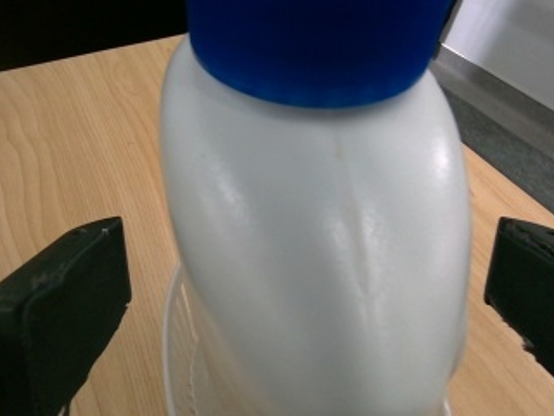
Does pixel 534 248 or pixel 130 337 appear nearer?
pixel 534 248

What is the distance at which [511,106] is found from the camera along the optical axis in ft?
4.712

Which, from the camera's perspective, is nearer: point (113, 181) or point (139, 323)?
point (139, 323)

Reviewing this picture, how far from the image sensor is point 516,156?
1287 mm

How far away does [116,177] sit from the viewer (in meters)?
0.322

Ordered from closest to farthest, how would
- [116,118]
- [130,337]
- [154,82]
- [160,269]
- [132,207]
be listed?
[130,337] < [160,269] < [132,207] < [116,118] < [154,82]

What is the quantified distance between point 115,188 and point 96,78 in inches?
6.91

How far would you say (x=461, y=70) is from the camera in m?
1.567

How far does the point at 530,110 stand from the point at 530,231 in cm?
161.3

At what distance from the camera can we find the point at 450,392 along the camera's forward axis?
0.742 feet

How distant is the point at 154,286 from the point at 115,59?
1.026 ft

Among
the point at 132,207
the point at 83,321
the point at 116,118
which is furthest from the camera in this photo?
the point at 116,118

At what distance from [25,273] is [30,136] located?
1.160 ft

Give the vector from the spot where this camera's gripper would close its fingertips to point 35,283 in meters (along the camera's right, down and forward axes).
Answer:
(-0.047, 0.006, -0.052)

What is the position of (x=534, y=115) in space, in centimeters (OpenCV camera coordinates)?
(94.3, -34.0, 138.1)

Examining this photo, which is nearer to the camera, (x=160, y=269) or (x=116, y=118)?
(x=160, y=269)

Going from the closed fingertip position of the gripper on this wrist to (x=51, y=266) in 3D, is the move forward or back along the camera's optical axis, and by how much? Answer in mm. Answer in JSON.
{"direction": "back", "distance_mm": 47}

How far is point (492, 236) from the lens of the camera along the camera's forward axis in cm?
30.0

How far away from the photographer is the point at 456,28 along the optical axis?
1.540 meters

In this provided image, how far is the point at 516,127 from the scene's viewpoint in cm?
138.7

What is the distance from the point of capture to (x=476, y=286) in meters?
0.272

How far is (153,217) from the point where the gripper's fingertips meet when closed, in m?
0.213

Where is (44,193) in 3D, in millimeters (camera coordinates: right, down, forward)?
(-192, -12, 307)

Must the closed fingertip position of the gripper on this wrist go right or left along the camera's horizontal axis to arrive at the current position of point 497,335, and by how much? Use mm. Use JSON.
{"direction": "right", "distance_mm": 139}

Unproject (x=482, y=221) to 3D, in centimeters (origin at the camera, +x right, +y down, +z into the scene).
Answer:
(16.9, 1.1, 31.1)

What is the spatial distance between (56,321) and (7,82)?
45.3cm

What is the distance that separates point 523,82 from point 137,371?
163.2cm
